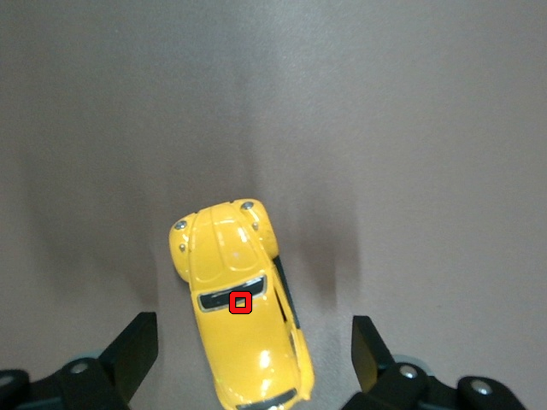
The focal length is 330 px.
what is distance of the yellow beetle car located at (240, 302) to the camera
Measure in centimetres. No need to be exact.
about 13 centimeters

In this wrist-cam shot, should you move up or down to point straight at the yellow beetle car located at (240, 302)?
up

